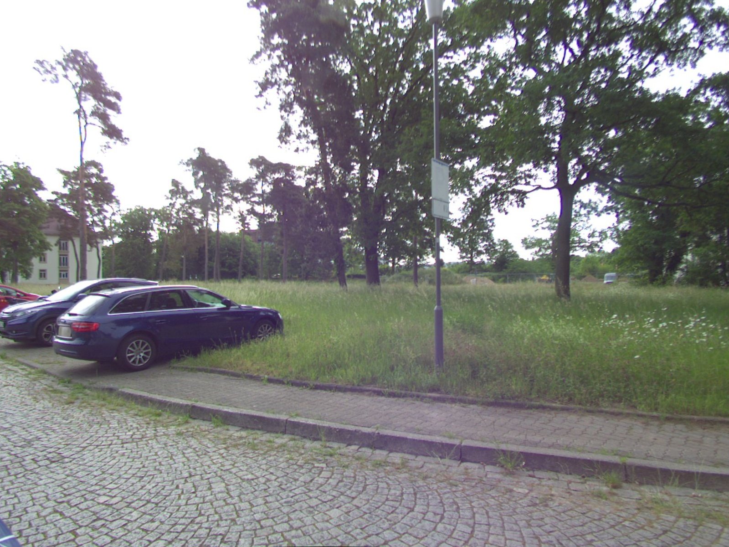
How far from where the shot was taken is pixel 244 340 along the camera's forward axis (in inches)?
339

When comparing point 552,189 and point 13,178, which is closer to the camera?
point 552,189

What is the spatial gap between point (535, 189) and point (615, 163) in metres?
5.30

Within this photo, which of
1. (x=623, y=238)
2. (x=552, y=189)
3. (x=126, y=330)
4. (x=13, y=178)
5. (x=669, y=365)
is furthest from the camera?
(x=13, y=178)

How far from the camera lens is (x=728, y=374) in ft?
18.2

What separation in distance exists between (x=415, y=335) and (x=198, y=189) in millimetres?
62507

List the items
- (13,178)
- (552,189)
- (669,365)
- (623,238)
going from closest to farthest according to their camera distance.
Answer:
(669,365) < (552,189) < (623,238) < (13,178)

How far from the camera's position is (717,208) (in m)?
20.2

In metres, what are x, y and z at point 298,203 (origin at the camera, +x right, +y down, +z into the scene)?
(-9.54, -9.71, 64.05)

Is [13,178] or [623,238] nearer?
[623,238]

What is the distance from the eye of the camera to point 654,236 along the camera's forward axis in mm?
40009

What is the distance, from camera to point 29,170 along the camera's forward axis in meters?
62.2

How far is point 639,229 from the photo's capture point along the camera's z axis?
42337 mm

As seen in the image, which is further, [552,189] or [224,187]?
[224,187]

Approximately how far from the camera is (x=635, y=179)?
77.8 ft

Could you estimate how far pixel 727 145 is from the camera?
17342mm

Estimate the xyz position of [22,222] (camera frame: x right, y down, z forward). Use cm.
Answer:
(-4766, -694, 5968)

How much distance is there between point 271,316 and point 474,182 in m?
10.5

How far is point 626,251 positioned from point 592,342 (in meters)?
41.3

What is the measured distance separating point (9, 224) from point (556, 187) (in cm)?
5930

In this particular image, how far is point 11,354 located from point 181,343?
4.66 meters

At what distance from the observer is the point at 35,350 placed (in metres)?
10.2

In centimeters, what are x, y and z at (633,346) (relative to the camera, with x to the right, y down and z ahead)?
(351, 93, 628)
